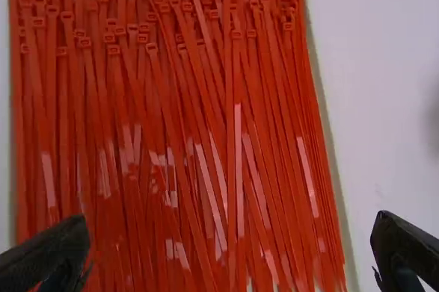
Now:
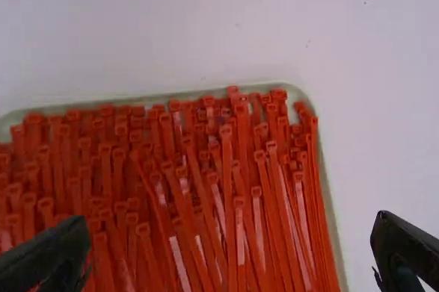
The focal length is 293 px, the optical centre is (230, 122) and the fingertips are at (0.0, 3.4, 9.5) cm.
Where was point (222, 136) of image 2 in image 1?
out of view
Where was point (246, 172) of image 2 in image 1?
[243, 17]
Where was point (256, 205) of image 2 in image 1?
[251, 44]
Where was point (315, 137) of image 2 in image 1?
[303, 2]
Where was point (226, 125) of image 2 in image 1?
out of view
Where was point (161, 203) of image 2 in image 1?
[169, 32]
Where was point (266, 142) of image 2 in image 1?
out of view
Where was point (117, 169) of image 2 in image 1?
out of view
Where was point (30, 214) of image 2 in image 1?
[53, 21]
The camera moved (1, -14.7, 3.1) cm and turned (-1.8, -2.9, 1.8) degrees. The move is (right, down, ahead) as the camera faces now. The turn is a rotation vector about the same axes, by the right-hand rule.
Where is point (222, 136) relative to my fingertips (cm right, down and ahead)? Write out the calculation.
In image 1: out of view, so can't triangulate
Depth by eye ≈ 23.3 cm
Right of the camera = (x − centre x) × depth / focal length = (222 − 230) × 23.3 / 293 = -0.6 cm
Down from the camera = (y − centre y) × depth / focal length = (136 − 122) × 23.3 / 293 = 1.1 cm
From the fingertips = (right, down, depth) − fingertips = (-0.6, 1.1, 23.3) − (0.0, 3.4, 9.5) = (-0.6, -2.3, 13.8) cm
Between the fingers? no
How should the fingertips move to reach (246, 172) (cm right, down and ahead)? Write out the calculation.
In image 1: (243, 17)
Lens distortion: small
Corrected for the turn = (243, 17) rotated by (1.8, 2.9, -1.8) degrees = (255, 6)
Parallax in y = 6 − 172 = -166 px
Pixels from centre = 6 − 122 = -116 px
Depth = (focal length × move down − pixels from centre × move ahead) / parallax = (293 × (-14.7) − (-116) × 3.1) / (-166) = (-4307.1 − (-359.6)) / (-166) = -3947.5 / (-166) = 23.8 cm
Right of the camera = (x − centre x) × depth / focal length = (246 − 230) × 23.8 / 293 = 1.3 cm
Down from the camera = (y − centre y) × depth / focal length = (172 − 122) × 23.8 / 293 = 4.1 cm
From the fingertips = (right, down, depth) − fingertips = (1.3, 4.1, 23.8) − (0.0, 3.4, 9.5) = (1.3, 0.7, 14.3) cm
Between the fingers? no
